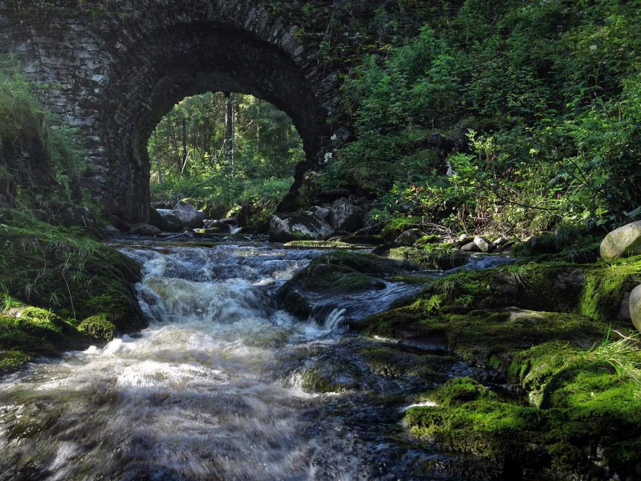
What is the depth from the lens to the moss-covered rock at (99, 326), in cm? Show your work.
Edges: (77, 325), (116, 334)
Physical size across the line of sight ≈ 38.4 cm
Size in the image = √((116 - 77)² + (334 - 325)²) = 40 px
Focal length ≈ 430 px
Distance from the camera = focal length × physical size / size in the image = 430 × 38.4 / 40 = 412.8 cm
